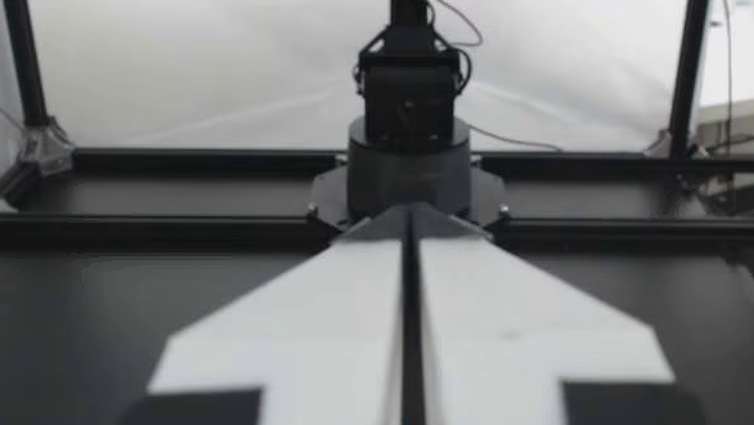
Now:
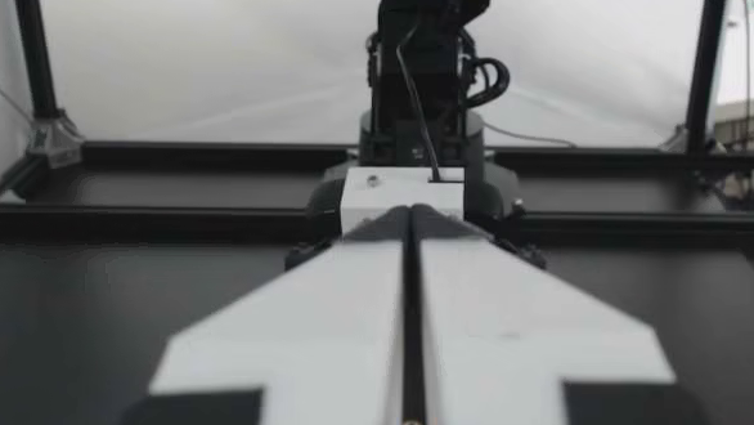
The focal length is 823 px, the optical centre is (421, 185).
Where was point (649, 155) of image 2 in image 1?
[633, 159]
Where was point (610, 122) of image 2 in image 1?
[595, 126]
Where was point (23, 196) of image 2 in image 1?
[15, 205]
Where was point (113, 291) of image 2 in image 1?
[107, 301]
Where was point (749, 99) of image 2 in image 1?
[731, 102]
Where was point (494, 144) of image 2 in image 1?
[481, 149]
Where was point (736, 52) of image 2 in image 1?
[719, 53]
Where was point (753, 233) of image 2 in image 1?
[734, 238]
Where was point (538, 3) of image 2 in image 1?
[524, 10]
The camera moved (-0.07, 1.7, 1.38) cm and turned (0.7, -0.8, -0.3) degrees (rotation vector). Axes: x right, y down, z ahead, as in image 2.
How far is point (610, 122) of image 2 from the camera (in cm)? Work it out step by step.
In image 1: (595, 126)
Lens distortion: small
With the camera's turn undone = (595, 126) rotated by (-0.7, 0.8, 0.3) degrees = (607, 137)
Disparity in y = 137 - 122 = 15 px
Pixels from centre = 137 - 185 = -48 px
Depth = (focal length * move down - pixels from centre * move ahead) / disparity = (823 * 1.7 - (-48) * 1.38) / 15 = (1399.1 - (-66.24)) / 15 = 1465.34 / 15 = 97.7 cm
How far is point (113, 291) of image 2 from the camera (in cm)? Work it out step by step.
In image 1: (107, 301)
Lens distortion: small
With the camera's turn undone = (107, 301) rotated by (-0.7, 0.8, 0.3) degrees = (119, 309)
Disparity in y = 309 - 291 = 18 px
Pixels from centre = 309 - 185 = 124 px
Depth = (focal length * move down - pixels from centre * move ahead) / disparity = (823 * 1.7 - 124 * 1.38) / 18 = (1399.1 - 171.12) / 18 = 1227.98 / 18 = 68.2 cm
